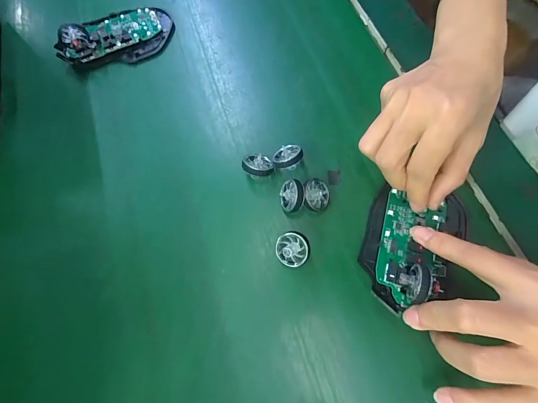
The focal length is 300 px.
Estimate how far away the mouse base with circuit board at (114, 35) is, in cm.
31.8
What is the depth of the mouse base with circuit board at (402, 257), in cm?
22.3
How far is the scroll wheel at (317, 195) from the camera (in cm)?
24.2
